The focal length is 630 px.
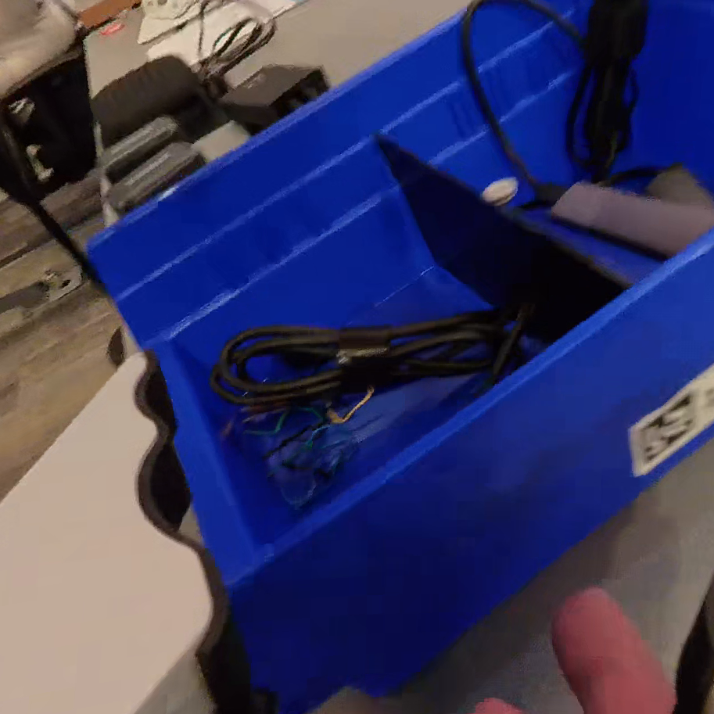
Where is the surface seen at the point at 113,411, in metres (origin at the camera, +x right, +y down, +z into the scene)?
(-0.038, 0.010, 0.112)

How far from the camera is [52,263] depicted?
2666 mm

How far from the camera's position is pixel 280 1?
996mm

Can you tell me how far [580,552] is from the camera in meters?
0.203

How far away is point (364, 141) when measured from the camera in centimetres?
30.7

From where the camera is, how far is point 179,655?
0.225ft

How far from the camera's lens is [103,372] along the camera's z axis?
194.2 cm

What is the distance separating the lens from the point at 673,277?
13.6 cm

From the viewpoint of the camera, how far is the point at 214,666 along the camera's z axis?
7.0cm

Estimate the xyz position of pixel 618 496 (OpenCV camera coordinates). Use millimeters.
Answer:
(88, 46, 193)

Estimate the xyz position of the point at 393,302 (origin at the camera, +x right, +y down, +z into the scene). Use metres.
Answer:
(0.024, -0.027, 0.336)

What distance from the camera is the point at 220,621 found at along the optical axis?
0.238 feet
